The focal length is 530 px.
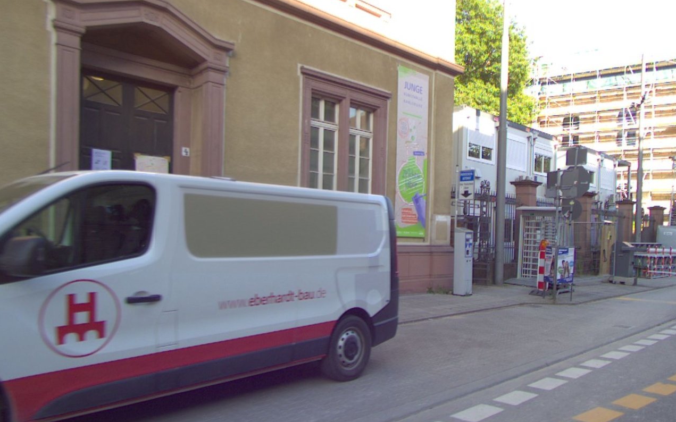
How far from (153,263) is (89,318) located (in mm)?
571

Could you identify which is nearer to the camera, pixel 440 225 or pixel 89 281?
pixel 89 281

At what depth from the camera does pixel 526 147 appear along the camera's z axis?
20.7 metres

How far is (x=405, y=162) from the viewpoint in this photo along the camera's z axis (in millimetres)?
13043

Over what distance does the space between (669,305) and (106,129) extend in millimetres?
12515

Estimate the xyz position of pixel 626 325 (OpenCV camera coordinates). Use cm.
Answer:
(513, 196, 919)

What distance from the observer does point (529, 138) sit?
2089cm

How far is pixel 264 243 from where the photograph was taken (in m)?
4.68

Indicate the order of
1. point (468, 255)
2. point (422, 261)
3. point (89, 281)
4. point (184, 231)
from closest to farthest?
point (89, 281)
point (184, 231)
point (422, 261)
point (468, 255)

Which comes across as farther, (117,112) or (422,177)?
(422,177)

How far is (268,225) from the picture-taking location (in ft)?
15.3

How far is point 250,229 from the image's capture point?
460 centimetres

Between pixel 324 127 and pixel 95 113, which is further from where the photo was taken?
pixel 324 127

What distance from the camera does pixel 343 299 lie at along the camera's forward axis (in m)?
5.33

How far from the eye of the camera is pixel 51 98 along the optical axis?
778 centimetres

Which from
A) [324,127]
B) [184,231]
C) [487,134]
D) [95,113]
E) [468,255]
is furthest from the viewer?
[487,134]

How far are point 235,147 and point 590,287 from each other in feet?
37.8

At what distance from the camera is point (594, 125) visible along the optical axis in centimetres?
5351

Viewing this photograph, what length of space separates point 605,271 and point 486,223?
5.66 m

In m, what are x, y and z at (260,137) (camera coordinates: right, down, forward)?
(-1.47, -1.33, 10.21)

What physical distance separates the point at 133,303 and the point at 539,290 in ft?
40.4

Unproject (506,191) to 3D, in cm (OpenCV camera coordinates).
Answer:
(625, -69, 1954)

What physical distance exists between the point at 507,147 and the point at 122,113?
1439 cm
